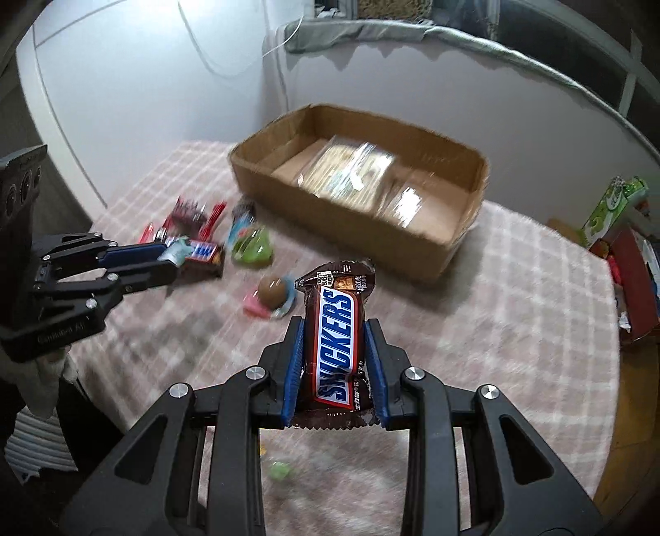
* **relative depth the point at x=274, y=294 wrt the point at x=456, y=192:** -70mm
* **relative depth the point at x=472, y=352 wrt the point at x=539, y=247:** -54mm
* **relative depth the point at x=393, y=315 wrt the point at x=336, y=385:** 108mm
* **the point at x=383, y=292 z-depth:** 215mm
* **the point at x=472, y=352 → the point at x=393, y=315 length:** 76mm
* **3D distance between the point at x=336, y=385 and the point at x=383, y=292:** 130mm
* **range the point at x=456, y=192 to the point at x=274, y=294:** 238mm
